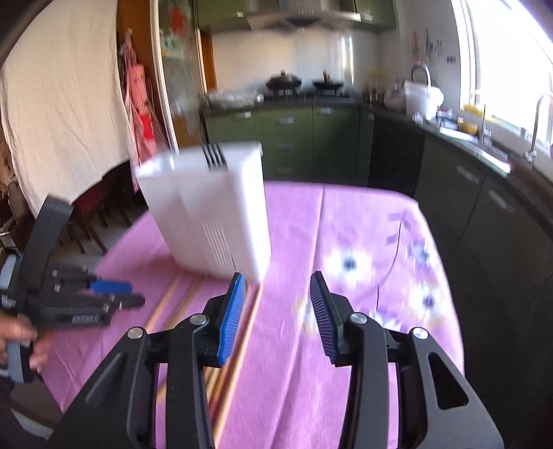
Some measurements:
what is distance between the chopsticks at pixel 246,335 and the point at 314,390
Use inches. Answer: approx. 3.7 inches
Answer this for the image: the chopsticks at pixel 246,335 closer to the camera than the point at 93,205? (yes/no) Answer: yes
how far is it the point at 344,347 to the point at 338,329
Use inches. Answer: approx. 0.3 inches
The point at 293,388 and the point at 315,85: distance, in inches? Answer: approx. 80.6 inches
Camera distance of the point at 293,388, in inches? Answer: approx. 6.3 inches
